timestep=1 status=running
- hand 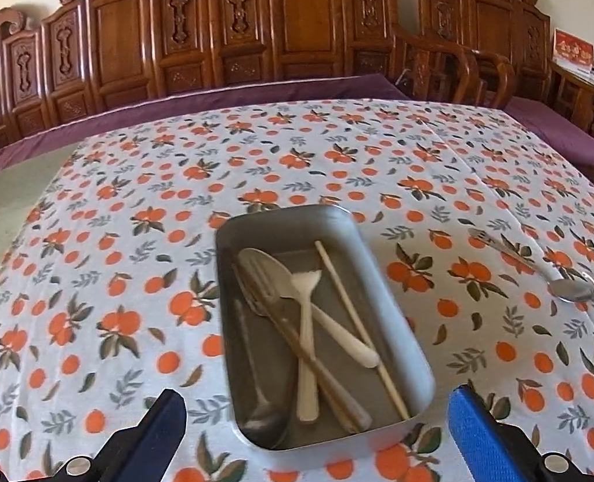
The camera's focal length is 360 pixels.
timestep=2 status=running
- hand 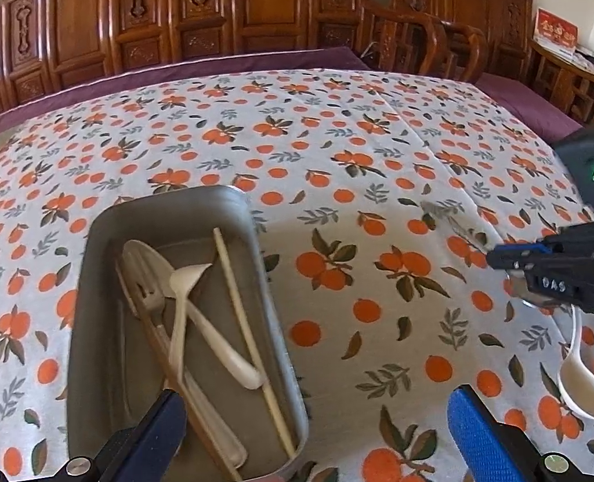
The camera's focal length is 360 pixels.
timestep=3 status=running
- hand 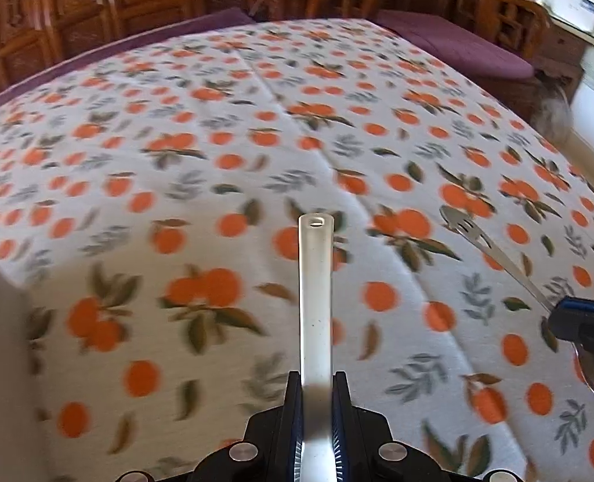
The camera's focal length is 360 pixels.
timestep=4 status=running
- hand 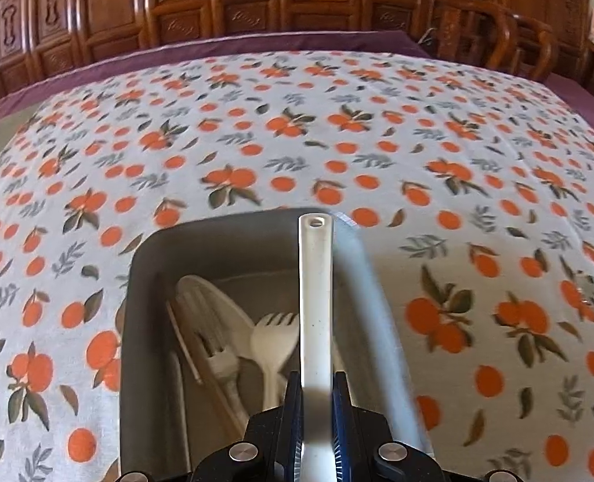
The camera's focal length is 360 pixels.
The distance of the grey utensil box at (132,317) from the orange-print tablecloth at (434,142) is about 33 centimetres.
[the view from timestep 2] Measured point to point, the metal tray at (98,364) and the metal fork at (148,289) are 7 centimetres apart.
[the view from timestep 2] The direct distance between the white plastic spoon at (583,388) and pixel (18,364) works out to 44 centimetres.
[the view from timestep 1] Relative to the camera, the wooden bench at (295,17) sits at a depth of 115 centimetres.
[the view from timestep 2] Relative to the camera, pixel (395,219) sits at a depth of 33 centimetres.
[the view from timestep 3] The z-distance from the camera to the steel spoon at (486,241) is 23 centimetres.
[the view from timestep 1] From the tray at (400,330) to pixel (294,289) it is 10 centimetres.
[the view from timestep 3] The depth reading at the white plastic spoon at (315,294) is 11 centimetres.
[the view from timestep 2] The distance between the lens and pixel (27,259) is 28 centimetres.
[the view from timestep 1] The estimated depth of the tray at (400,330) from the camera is 23 centimetres.
